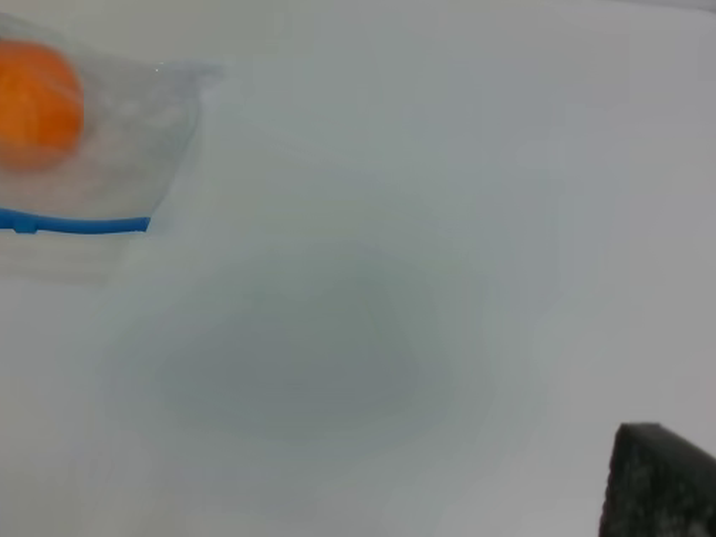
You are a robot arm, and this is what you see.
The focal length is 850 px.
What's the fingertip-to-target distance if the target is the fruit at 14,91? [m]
about 0.410 m
